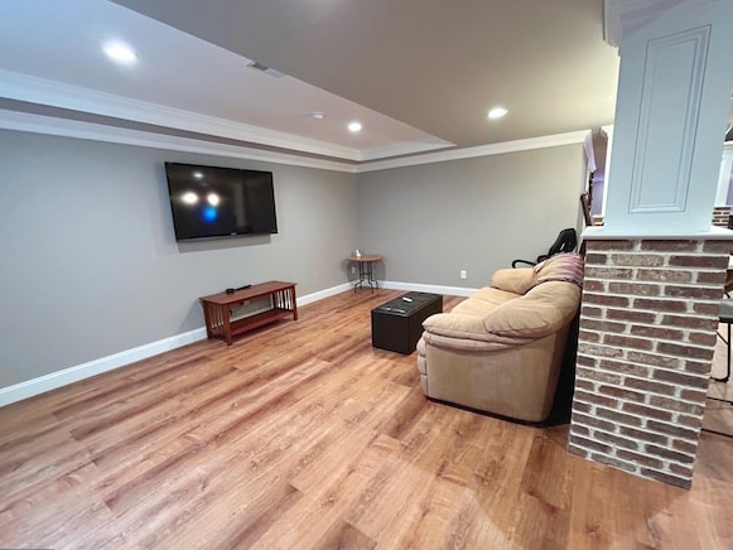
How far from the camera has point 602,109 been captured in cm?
312

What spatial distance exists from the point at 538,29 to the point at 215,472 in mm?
2907

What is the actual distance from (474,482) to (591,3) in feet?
7.62

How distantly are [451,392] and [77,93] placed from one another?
3.47 m

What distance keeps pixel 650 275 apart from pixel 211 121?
3.62m

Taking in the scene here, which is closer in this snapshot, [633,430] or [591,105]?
[633,430]

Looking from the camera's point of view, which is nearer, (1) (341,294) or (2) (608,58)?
(2) (608,58)

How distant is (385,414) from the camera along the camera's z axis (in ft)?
7.24

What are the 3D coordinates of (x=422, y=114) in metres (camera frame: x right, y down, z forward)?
(0.50, -1.46, 2.96)

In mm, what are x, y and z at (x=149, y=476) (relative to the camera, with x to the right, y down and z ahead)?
(-1202, 1116, 1746)

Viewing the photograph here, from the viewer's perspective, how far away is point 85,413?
2.36 meters

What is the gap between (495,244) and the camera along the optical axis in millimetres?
4795

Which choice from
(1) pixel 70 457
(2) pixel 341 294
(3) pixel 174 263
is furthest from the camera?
(2) pixel 341 294

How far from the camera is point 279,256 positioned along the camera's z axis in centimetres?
459

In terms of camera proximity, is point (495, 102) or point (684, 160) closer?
point (684, 160)

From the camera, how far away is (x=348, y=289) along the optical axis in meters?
5.86

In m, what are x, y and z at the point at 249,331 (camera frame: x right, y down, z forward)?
(-1.41, 0.68, 3.83)

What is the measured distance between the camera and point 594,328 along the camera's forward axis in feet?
5.39

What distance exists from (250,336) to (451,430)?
257 centimetres

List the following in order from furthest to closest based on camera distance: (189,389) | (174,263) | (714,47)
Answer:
(174,263) → (189,389) → (714,47)

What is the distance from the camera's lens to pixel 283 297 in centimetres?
439

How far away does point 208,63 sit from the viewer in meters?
2.09

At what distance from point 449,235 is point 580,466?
379cm
